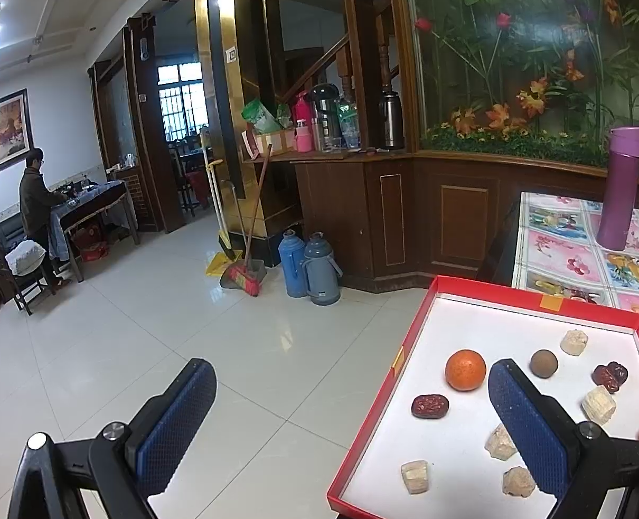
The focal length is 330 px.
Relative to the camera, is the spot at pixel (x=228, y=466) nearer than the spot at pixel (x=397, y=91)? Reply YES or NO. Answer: YES.
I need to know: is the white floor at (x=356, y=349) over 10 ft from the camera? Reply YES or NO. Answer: NO.
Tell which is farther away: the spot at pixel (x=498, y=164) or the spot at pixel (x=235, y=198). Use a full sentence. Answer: Of the spot at pixel (x=498, y=164) and the spot at pixel (x=235, y=198), the camera is farther from the spot at pixel (x=235, y=198).
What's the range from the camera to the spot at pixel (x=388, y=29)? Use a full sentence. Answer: Along the camera's viewing axis, the spot at pixel (x=388, y=29) is 4.6 ft out.
